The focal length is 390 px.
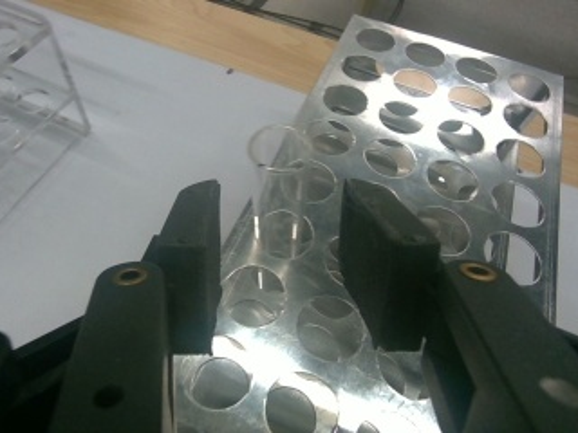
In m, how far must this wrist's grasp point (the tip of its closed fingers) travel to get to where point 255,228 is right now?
0.02

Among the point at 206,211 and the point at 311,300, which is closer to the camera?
the point at 206,211

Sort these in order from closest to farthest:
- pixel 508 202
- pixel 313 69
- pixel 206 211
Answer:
1. pixel 206 211
2. pixel 508 202
3. pixel 313 69

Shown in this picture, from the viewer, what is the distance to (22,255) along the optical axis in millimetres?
183

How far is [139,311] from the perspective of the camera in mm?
59

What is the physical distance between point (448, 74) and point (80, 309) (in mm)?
200

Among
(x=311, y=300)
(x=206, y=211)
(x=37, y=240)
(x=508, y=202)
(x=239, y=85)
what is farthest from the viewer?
(x=239, y=85)

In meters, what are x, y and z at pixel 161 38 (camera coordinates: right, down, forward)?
(-0.106, -0.148, 0.316)

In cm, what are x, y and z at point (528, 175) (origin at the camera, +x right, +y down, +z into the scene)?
(9.0, -1.5, 15.6)

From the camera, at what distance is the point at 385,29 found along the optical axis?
7.70 inches

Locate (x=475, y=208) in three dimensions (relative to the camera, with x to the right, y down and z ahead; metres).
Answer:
(0.065, -0.003, 0.144)

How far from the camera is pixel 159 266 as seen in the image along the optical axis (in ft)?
0.23

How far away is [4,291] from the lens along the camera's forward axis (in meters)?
0.17

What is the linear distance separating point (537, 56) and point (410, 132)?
181.1 centimetres

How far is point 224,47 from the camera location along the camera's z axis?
0.32m

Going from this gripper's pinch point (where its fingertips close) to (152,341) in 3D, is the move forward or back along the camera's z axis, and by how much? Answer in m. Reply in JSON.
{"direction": "back", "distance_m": 0.059}

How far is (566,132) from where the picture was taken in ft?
1.05

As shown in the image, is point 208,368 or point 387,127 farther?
point 387,127

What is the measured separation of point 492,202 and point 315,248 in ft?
0.23

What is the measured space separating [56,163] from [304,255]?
0.17 meters

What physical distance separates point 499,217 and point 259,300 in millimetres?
90

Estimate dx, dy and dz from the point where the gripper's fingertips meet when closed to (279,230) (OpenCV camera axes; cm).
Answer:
(-0.2, -0.2, 1.3)

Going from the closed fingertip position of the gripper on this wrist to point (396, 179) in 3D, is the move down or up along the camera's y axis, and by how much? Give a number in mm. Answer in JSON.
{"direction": "up", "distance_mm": 20}

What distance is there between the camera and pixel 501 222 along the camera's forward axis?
142 mm

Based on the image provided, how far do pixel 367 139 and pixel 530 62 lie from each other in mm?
1775

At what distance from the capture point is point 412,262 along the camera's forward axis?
74mm

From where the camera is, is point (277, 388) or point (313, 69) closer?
point (277, 388)
